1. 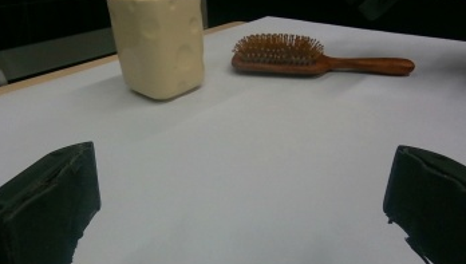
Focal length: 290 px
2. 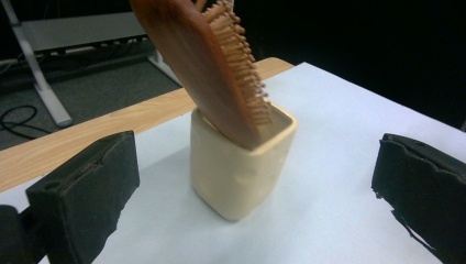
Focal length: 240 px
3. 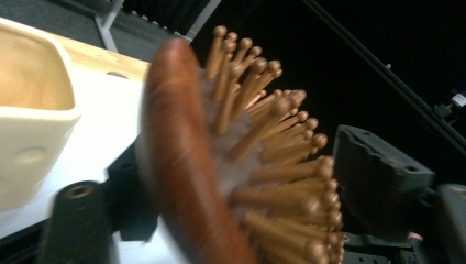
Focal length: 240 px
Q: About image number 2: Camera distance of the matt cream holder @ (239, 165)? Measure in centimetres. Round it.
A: Approximately 20 cm.
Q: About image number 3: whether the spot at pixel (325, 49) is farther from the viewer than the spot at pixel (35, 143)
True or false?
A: true
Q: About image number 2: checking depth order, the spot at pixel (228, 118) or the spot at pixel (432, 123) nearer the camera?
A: The spot at pixel (228, 118) is nearer the lens.
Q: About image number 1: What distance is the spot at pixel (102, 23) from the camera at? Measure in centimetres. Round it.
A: The spot at pixel (102, 23) sits about 175 cm away.
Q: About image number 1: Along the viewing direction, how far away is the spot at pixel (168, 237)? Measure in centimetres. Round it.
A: It's 18 cm away.
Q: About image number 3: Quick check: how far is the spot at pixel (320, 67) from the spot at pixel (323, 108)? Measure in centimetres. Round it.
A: My estimate is 19 cm.
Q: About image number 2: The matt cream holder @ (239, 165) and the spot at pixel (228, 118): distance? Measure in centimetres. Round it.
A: Estimated: 6 cm.
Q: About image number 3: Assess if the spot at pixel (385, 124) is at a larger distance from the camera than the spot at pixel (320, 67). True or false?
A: false
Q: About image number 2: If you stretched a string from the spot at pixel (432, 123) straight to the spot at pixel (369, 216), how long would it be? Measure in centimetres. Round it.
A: Roughly 32 cm in a straight line.
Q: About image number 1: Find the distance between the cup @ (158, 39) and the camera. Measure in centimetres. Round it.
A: About 30 cm from the camera.
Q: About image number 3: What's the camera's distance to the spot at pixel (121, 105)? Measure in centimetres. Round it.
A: Approximately 34 cm.
